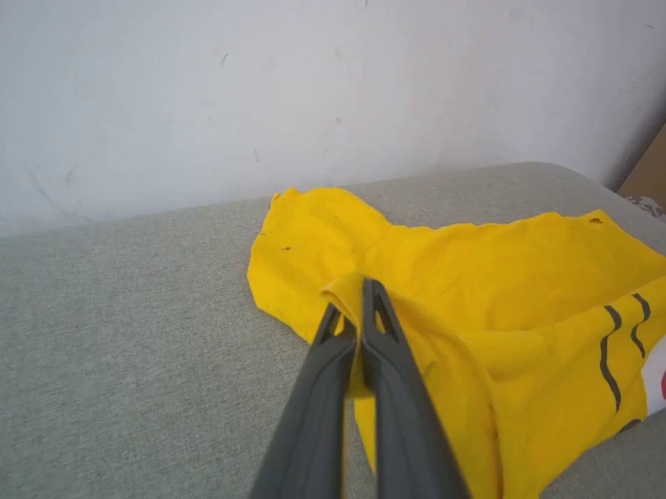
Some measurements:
Operator: Work out whether pixel (597, 445) or pixel (179, 95) is the more distant one.
[1] pixel (597, 445)
[2] pixel (179, 95)
Robot: [2]
Operator: Is pixel (248, 339) at less than 50 centimeters from the camera?
[1] Yes
[2] No
Robot: [1]
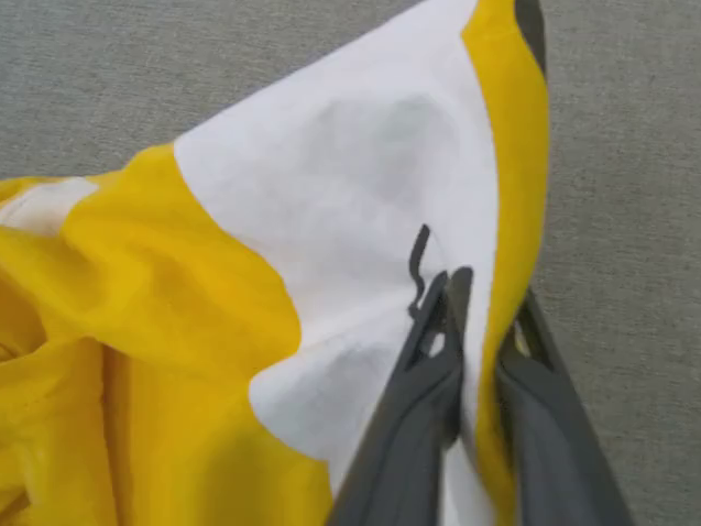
Operator: Work out whether pixel (176, 514) or pixel (141, 2) is the more distant one.
[1] pixel (141, 2)
[2] pixel (176, 514)
Robot: [1]
Operator: Is pixel (652, 133) at less than 10 centimeters from the camera?
[1] No
[2] Yes
Robot: [1]
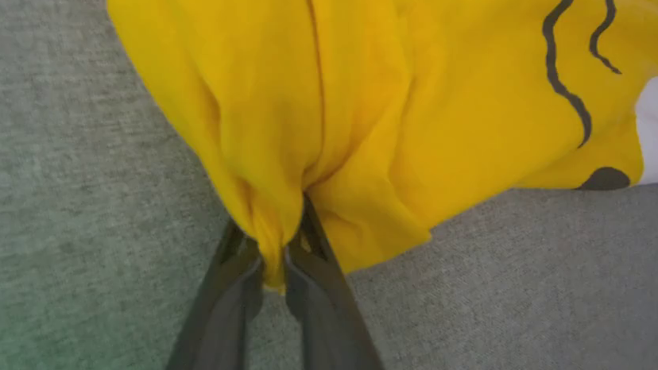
Operator: Work out whether pixel (17, 206) or pixel (592, 26) is the more distant one.
[1] pixel (592, 26)
[2] pixel (17, 206)
Robot: [1]
Operator: Is pixel (185, 218) at less than 6.7 centimeters from the camera?
[1] Yes
[2] No
Robot: [2]
